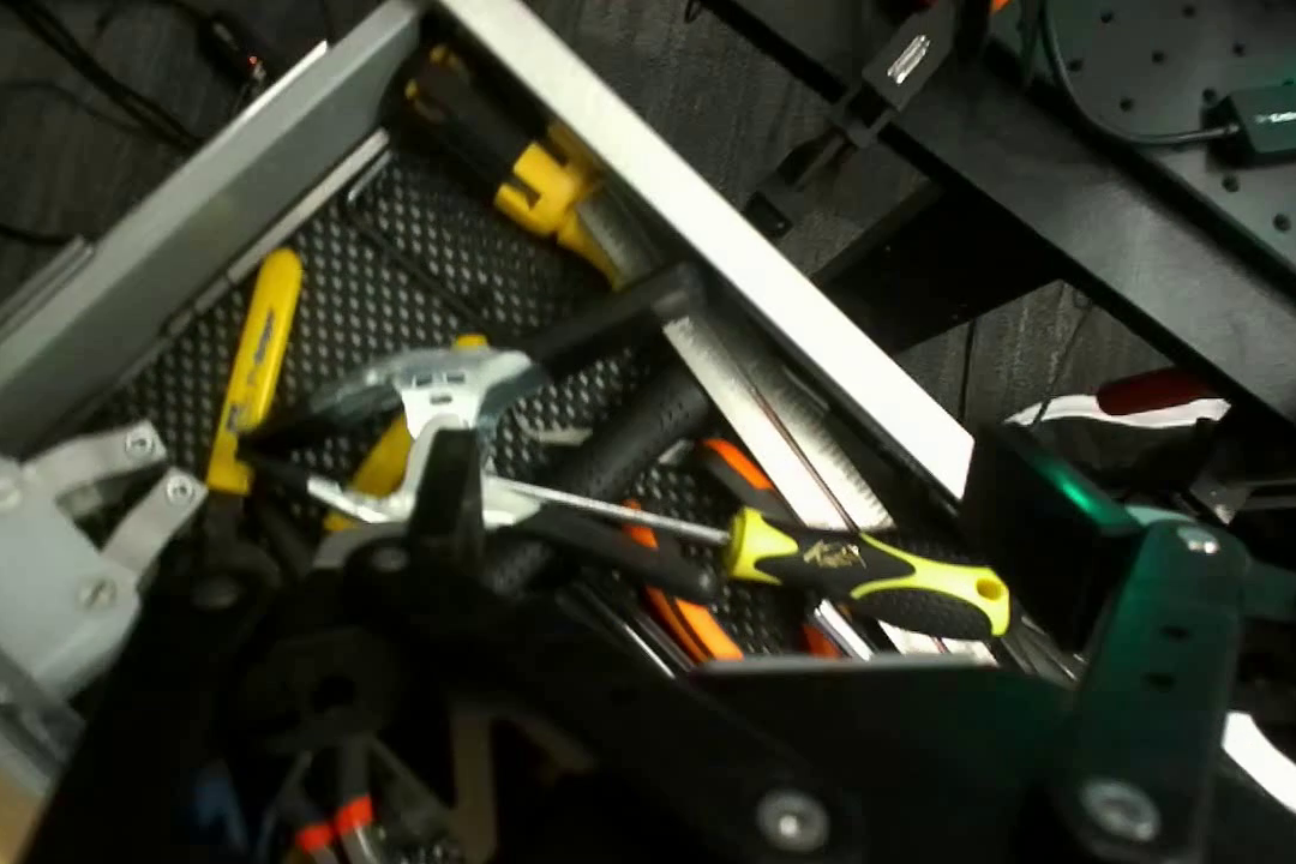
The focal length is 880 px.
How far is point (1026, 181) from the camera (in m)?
0.388
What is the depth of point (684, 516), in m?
0.369
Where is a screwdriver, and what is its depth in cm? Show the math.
Pixel: (936, 598)
Edges: (744, 579), (763, 513)
Apparent size = sqrt((763 - 744)**2 + (579 - 513)**2) = 69 px
True size ~ 2.8 cm
Distance = focal length * true size / apparent size = 880 * 2.8 / 69 = 35.7 cm
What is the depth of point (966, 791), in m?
0.076
